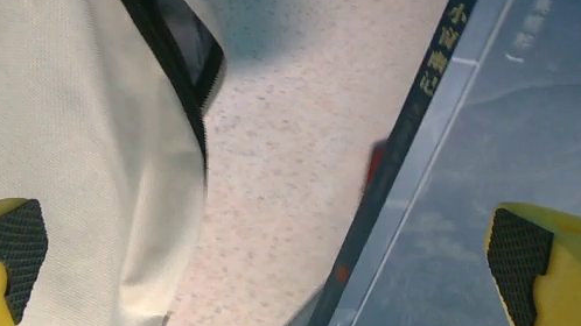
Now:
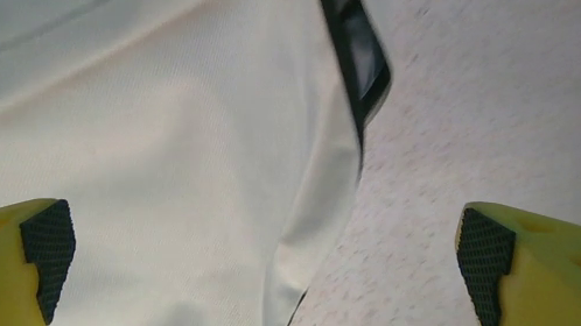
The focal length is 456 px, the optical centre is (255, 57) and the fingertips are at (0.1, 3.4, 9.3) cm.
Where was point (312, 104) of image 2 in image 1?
[130, 115]
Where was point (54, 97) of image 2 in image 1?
out of view
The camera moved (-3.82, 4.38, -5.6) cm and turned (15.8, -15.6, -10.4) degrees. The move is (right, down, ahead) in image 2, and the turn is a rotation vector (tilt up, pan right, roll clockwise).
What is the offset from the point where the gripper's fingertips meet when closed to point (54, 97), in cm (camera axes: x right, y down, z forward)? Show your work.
In image 1: out of view, so can't triangulate
Estimated depth ≈ 14.6 cm
Right of the camera = (x - centre x) · depth / focal length = (54 - 255) · 14.6 / 456 = -6.4 cm
Down from the camera = (y - centre y) · depth / focal length = (97 - 57) · 14.6 / 456 = 1.3 cm
Offset = (right, down, depth) - fingertips = (-6.4, 1.3, 14.6) - (0.1, 3.4, 9.3) = (-6.5, -2.1, 5.3) cm
Would the fingertips close on that exact spot? no
